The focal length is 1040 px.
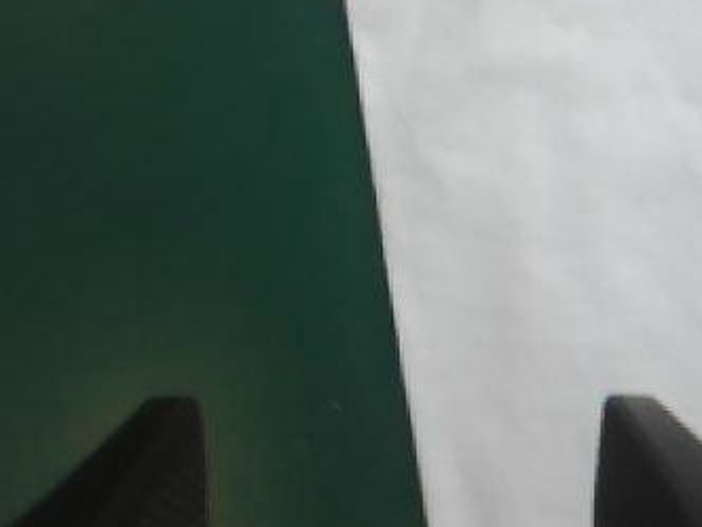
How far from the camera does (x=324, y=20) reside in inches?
11.01

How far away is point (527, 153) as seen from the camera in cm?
26.0

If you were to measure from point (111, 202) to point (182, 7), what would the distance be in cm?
5.8

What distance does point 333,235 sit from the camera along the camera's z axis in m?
0.277

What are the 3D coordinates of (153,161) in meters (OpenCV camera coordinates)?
(-0.054, -0.028, 0.290)

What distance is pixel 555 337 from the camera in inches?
10.07

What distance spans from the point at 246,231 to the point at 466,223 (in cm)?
6.2

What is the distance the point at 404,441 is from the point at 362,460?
0.012m

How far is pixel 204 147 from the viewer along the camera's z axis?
0.941ft

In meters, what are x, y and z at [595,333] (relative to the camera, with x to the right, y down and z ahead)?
(0.060, 0.017, 0.258)

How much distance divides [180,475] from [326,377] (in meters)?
0.170

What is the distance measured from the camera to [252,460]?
28.3 cm

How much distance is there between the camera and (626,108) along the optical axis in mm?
260

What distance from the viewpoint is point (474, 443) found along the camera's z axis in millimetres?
259

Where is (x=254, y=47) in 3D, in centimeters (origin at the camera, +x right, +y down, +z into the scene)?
(-2.6, -5.9, 28.4)

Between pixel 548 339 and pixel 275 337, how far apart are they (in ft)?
0.240

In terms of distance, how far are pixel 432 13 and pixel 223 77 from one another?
6.1cm

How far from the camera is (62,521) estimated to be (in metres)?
0.091
